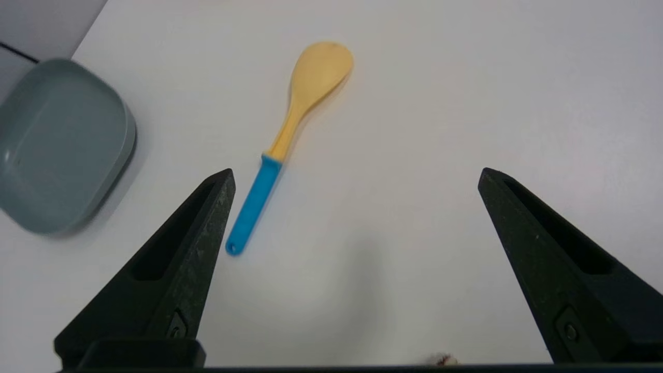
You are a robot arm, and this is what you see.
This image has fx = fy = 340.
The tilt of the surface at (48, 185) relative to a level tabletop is 4°.
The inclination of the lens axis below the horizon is 74°.
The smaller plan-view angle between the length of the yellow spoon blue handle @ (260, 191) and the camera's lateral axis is 64°.
